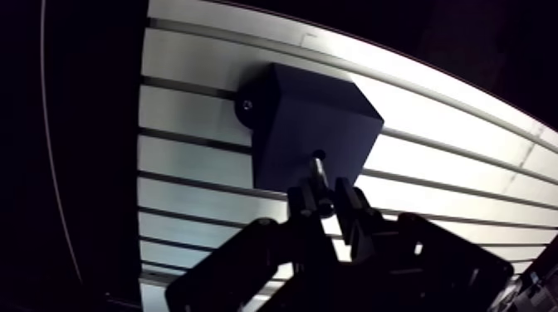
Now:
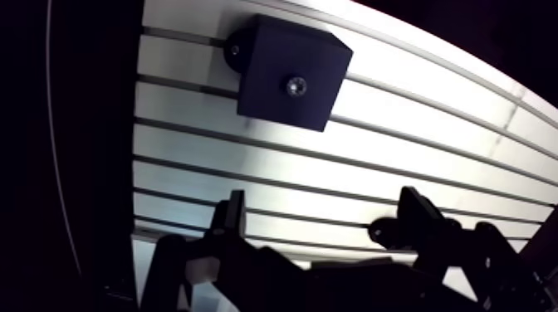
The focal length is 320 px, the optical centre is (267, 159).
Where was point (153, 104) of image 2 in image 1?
[157, 158]
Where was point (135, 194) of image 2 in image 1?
[142, 242]
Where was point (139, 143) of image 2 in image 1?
[144, 195]
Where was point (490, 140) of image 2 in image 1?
[505, 178]
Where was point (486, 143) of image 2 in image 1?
[500, 181]
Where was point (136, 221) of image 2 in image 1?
[143, 266]
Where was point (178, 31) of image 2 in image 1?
[183, 82]
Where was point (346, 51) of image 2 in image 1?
[377, 121]
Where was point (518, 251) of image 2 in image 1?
[521, 271]
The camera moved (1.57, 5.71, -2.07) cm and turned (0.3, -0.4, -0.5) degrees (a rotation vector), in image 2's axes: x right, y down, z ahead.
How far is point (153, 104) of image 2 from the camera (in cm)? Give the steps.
Same point in image 1: (157, 158)
Lens distortion: too large to triangulate
Estimated depth ≈ 31.5 cm
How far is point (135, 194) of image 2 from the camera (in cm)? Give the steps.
Same point in image 1: (142, 242)
Lens distortion: too large to triangulate
Estimated depth ≈ 38.2 cm
